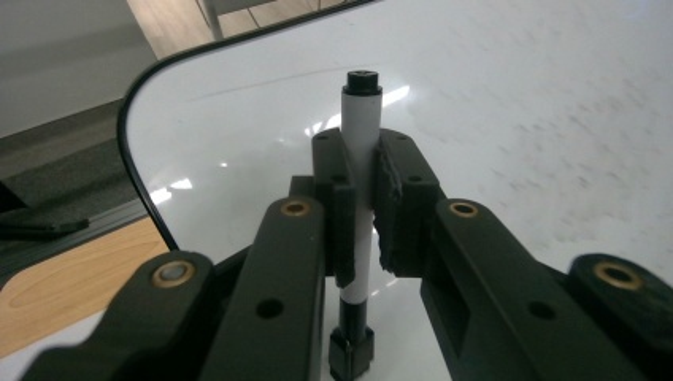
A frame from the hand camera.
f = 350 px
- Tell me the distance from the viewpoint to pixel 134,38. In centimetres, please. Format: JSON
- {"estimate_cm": 118.7}
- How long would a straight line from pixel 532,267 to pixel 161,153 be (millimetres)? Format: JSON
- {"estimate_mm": 123}
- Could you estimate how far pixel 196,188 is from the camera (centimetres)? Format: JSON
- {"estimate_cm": 13.1}
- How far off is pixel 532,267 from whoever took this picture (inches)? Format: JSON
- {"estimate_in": 2.4}
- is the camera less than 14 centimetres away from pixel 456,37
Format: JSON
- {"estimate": false}
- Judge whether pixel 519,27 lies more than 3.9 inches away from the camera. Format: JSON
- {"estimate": true}
